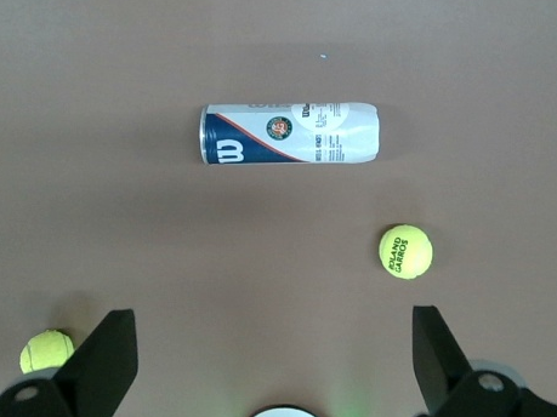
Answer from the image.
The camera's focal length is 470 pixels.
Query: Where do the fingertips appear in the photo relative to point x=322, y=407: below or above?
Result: above
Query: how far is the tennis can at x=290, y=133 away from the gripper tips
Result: 15.5in
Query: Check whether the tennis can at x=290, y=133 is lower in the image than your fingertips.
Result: no
